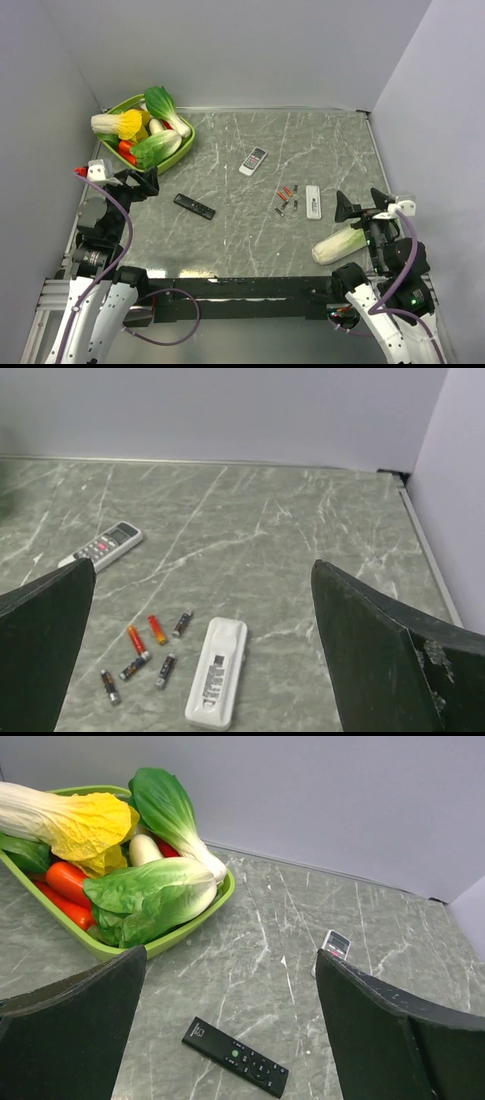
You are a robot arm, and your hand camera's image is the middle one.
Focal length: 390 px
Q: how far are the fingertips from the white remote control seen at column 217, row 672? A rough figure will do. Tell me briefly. Something like 316 mm.
